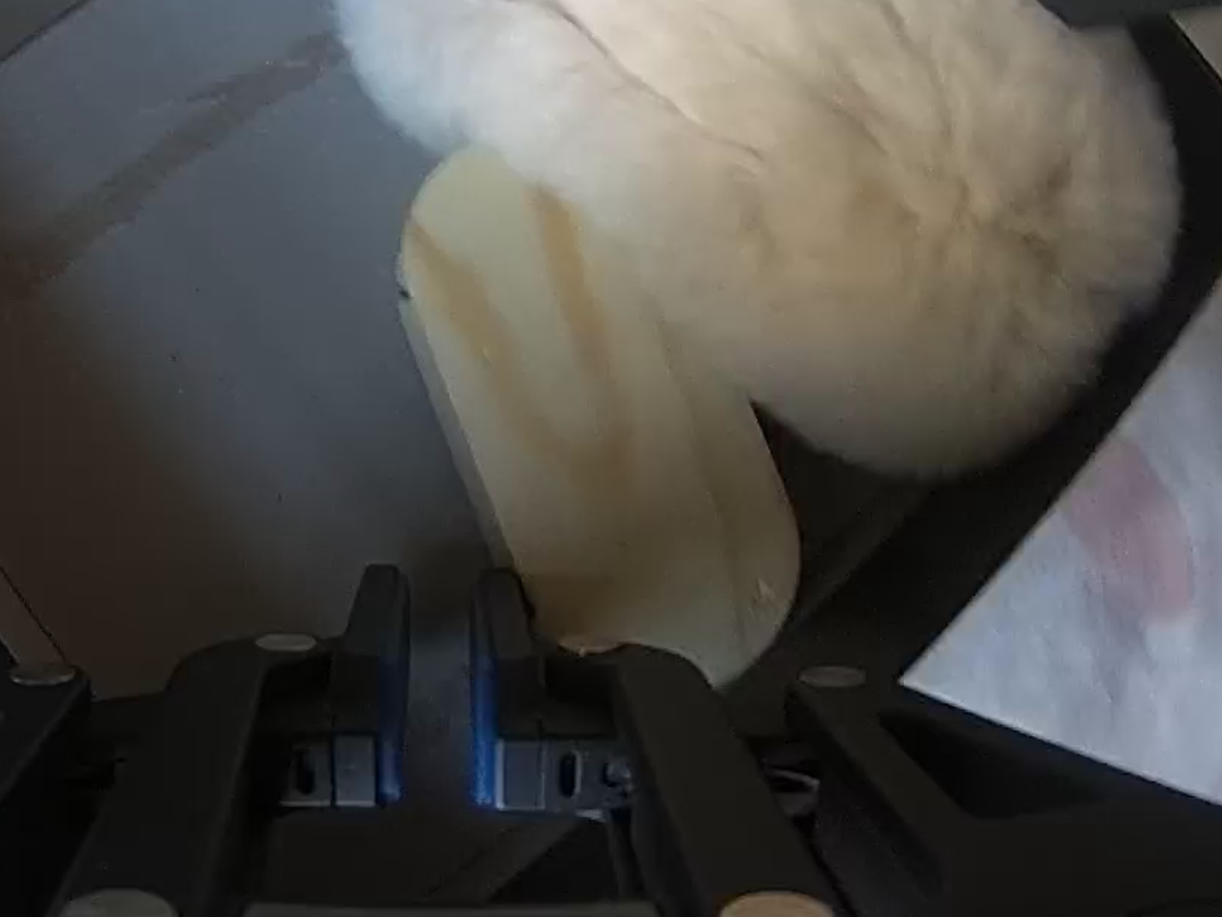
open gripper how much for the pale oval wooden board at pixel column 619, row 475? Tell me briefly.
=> Approximately 0.036 meters.
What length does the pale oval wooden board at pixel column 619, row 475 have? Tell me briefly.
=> Best guess, 0.087 meters.
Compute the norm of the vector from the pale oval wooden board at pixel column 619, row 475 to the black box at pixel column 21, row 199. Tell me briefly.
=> Roughly 0.118 meters.
